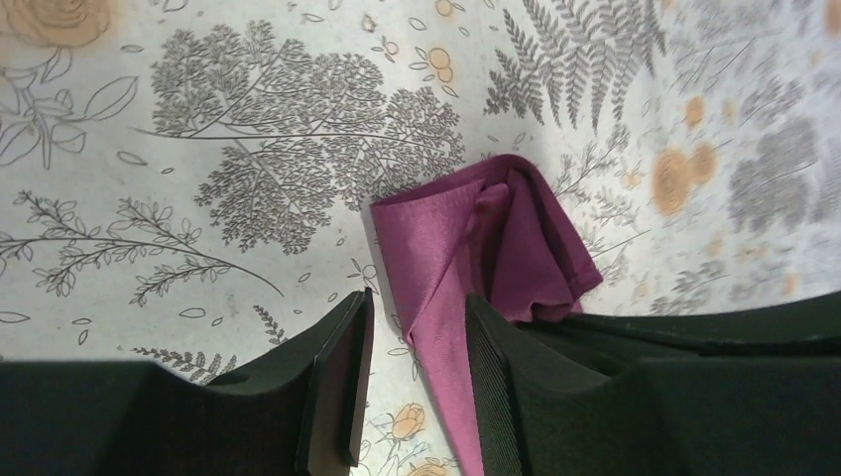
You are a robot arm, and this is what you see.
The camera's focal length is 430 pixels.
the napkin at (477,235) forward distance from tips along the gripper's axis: 5.2 centimeters
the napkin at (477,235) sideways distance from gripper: 2.8 centimeters right
